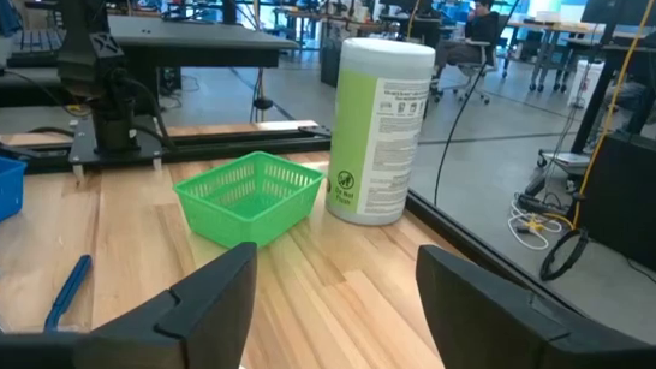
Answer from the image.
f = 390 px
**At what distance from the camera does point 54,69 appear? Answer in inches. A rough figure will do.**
32 in.

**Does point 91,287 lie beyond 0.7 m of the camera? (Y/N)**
N.

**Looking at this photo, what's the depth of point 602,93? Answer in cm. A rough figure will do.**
294 cm.

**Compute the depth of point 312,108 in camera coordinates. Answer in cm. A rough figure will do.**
376 cm.

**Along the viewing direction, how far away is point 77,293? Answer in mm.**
333 mm.

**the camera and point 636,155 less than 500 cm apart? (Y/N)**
Y.

